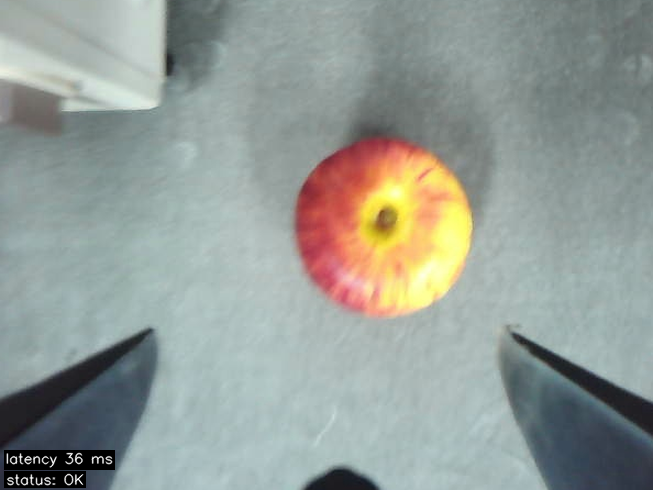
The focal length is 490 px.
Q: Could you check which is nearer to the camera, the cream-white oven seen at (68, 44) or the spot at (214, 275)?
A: It looks like the cream-white oven seen at (68, 44) is nearer.
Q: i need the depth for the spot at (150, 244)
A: It's about 0.273 m away.
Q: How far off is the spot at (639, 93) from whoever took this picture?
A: The spot at (639, 93) sits about 0.230 m away.
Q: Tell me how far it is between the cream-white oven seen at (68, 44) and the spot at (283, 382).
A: That's roughly 0.181 m.
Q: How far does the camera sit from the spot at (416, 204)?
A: I'd say 0.186 m.
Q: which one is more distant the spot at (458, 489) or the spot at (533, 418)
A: The more distant is the spot at (458, 489).
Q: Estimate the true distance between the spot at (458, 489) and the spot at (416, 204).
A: Close to 0.156 m.
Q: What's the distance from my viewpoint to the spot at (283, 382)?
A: About 0.263 m from the camera.
